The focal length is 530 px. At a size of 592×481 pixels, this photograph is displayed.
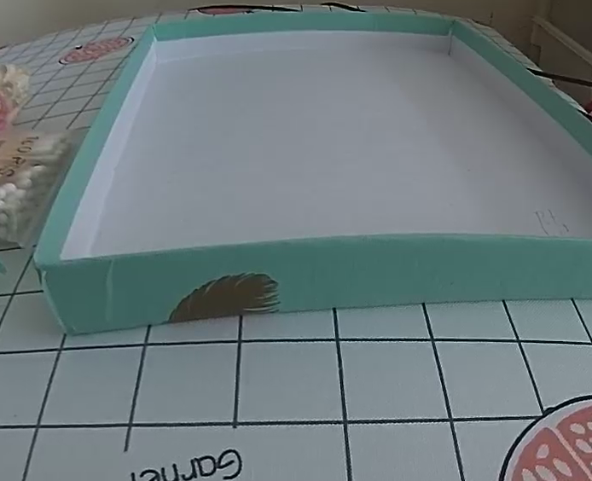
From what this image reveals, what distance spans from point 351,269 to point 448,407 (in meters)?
0.048

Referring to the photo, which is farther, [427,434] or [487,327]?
[487,327]

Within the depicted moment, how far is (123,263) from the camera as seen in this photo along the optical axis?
14.1cm

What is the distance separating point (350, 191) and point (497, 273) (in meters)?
0.079

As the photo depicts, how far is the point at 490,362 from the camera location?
142 millimetres

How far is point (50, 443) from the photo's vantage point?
124mm

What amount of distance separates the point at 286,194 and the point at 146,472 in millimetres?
128

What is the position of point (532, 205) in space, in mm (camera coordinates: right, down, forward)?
(100, -20, 211)

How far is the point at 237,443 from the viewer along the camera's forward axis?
123mm

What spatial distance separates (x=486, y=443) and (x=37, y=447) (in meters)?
0.122

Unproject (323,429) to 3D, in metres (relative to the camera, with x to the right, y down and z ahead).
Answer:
(0.007, 0.048, 0.126)

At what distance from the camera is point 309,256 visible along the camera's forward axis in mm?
147

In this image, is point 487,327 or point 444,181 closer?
point 487,327

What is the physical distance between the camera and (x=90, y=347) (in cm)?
15.2

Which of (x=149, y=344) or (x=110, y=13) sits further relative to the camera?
(x=110, y=13)

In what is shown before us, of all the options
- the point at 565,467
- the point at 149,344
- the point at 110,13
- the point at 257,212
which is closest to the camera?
the point at 565,467

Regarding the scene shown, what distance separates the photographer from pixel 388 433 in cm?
12.5

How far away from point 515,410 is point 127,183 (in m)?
0.183

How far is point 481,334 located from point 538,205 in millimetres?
90

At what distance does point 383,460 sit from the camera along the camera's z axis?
0.118 m

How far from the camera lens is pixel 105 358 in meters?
0.148

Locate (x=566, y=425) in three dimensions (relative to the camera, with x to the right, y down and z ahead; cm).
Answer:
(7.5, 4.6, 12.4)

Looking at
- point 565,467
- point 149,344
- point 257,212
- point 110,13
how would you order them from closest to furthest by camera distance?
point 565,467
point 149,344
point 257,212
point 110,13
